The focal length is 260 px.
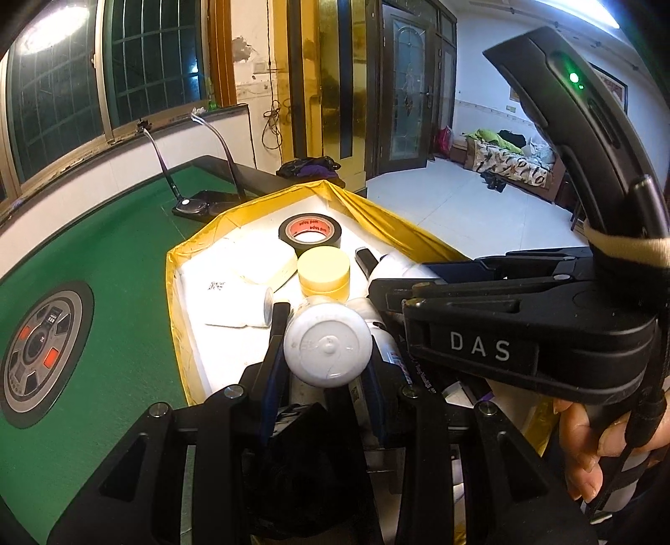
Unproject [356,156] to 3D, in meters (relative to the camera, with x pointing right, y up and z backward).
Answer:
(0.230, 0.792, -1.578)

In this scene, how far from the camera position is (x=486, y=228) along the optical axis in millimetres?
1820

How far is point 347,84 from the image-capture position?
1.206 meters

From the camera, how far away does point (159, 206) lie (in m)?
0.396

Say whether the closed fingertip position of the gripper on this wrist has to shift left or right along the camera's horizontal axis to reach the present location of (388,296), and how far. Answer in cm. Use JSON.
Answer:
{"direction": "right", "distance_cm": 3.7}

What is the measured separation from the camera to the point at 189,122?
1.029 meters

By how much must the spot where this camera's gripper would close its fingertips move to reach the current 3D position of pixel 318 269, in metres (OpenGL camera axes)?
(-0.003, 0.040, -0.057)

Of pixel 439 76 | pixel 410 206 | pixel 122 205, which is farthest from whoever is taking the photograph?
pixel 439 76

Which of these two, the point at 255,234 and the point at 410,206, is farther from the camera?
the point at 410,206

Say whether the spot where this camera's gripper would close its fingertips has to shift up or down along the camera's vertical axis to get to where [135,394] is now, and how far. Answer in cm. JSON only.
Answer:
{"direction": "down", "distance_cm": 5.4}

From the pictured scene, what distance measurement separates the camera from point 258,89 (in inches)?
47.12

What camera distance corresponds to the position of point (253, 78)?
113.8cm

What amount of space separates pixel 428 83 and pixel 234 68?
243.3 cm

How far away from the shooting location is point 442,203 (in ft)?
6.946

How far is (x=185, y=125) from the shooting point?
1027mm

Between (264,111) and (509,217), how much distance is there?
233.7 cm

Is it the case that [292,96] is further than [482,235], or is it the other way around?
[482,235]

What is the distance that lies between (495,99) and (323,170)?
3.769m

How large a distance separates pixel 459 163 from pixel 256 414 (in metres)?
4.021

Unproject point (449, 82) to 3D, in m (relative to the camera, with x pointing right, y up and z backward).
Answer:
(1.939, 2.951, -2.756)

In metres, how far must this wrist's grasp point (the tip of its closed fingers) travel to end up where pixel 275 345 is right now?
0.030

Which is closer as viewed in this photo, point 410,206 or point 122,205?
point 122,205

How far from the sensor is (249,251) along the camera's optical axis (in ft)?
0.735

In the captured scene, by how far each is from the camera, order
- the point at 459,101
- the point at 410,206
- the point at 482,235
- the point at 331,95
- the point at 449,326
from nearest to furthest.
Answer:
the point at 449,326, the point at 331,95, the point at 482,235, the point at 410,206, the point at 459,101

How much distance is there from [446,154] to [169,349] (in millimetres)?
4082

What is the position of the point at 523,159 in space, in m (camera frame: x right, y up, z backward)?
(2.689, 1.557, -2.405)

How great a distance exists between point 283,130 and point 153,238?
141.7 cm
